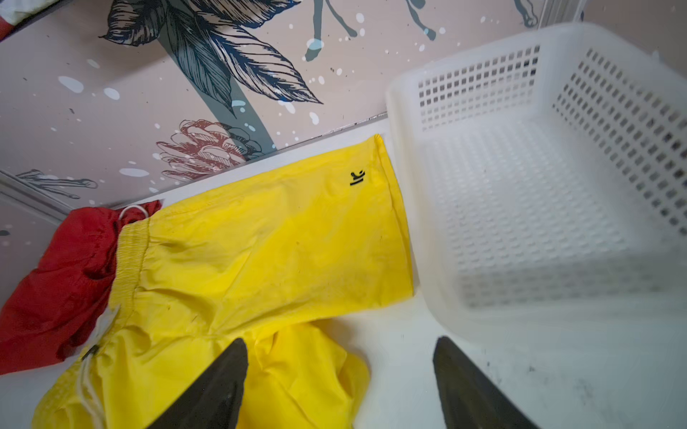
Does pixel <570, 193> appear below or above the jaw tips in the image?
above
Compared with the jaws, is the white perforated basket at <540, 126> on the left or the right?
right
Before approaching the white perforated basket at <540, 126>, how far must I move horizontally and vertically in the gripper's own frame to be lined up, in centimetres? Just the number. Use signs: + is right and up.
[30.6, 3.1]
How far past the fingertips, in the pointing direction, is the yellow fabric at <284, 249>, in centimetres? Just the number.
24.6
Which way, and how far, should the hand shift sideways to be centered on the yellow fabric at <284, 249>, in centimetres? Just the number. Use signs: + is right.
-8.5
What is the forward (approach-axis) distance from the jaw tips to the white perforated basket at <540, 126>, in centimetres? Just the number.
31.7
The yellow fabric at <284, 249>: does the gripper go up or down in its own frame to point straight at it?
down
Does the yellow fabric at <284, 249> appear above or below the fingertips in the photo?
above
